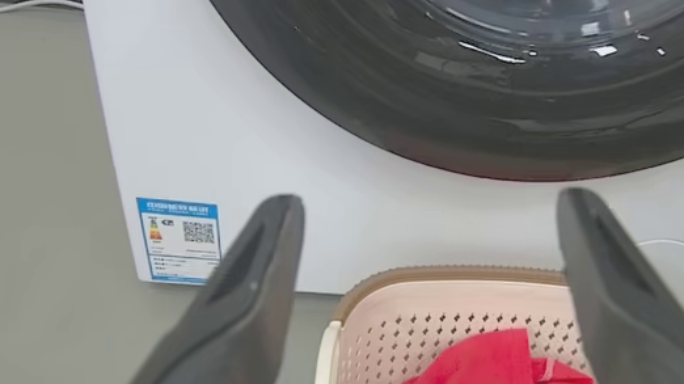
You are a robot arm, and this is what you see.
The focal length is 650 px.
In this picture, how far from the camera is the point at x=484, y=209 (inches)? approx. 21.2 in
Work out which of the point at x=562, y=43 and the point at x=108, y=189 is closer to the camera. the point at x=562, y=43
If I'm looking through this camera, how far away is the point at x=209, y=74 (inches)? approx. 18.7 in
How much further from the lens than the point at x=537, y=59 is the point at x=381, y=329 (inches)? approx. 4.2 in
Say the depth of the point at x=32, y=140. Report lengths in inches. approx. 33.0 in
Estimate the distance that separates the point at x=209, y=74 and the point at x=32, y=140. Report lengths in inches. approx. 18.1 in
